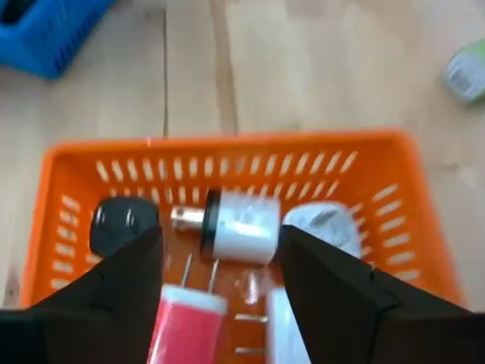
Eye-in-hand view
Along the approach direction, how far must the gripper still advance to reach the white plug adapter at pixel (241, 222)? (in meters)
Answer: 0.037 m
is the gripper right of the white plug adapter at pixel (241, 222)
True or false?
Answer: false
